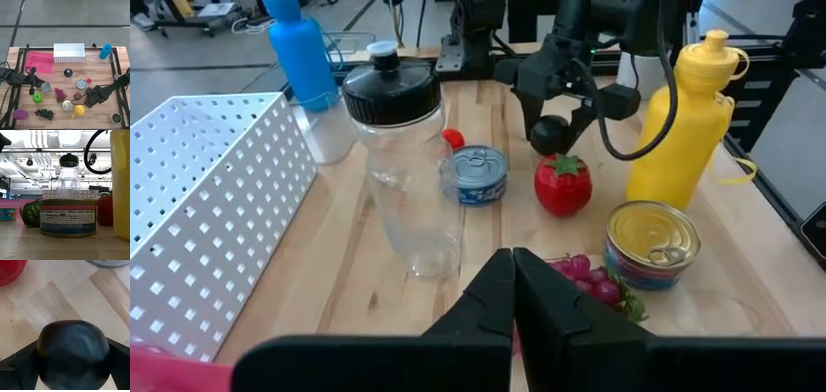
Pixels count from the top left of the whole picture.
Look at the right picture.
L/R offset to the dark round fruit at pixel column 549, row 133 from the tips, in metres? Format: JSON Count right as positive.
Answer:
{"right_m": 0.079}
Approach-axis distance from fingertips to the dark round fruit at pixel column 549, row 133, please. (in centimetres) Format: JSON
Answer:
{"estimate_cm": 37.4}
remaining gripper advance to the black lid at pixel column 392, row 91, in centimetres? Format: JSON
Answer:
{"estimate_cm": 13.6}
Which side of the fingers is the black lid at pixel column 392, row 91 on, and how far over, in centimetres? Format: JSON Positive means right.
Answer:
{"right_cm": -6.7}
